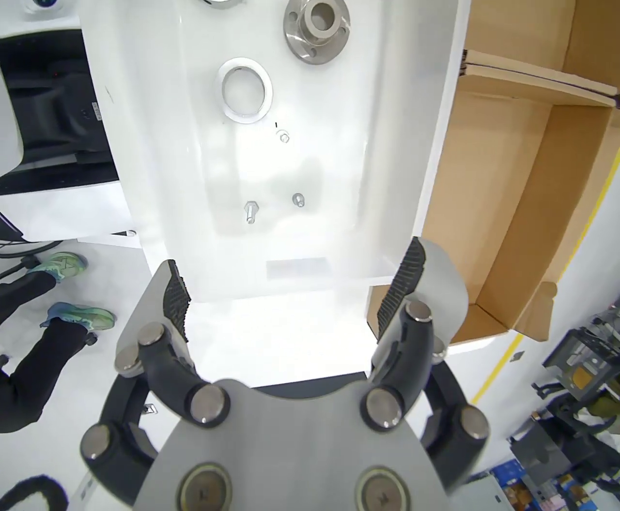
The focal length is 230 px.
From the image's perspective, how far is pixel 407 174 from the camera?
19.0 centimetres

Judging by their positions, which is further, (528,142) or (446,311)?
(528,142)

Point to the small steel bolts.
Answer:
(251, 211)

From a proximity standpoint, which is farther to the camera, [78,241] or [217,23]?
[78,241]

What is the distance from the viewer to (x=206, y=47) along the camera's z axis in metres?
0.18

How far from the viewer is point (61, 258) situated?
897mm

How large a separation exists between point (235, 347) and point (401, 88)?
38.8cm

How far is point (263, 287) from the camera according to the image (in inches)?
7.75

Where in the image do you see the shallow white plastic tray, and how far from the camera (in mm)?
[146,145], 213 mm

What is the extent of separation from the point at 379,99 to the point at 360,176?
76 millimetres

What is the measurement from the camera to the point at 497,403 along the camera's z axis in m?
2.36

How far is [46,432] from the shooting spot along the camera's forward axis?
5.177 ft

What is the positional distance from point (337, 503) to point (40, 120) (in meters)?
0.80

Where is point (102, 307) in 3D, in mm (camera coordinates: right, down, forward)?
(-915, 283, 1099)

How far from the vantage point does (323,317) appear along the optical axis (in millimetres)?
347

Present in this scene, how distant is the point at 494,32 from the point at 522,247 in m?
0.27

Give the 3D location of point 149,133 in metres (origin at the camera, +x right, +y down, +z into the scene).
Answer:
(-0.132, -0.105, 0.209)

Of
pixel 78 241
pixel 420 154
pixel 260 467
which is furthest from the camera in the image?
pixel 78 241

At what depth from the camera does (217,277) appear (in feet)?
0.95
